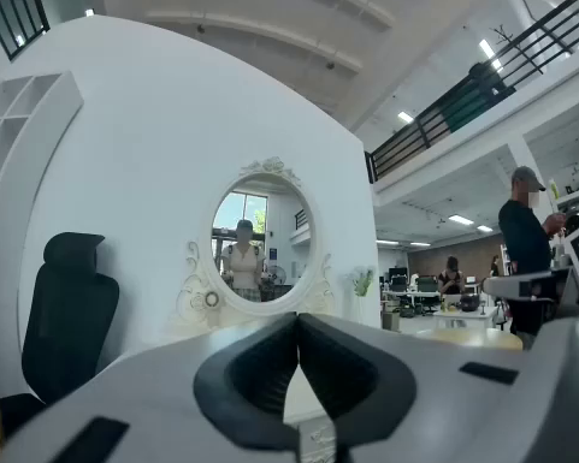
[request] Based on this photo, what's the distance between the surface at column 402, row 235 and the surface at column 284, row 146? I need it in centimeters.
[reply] 583.6
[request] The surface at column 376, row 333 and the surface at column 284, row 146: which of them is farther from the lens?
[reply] surface at column 284, row 146
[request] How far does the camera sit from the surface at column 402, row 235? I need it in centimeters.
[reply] 538.8
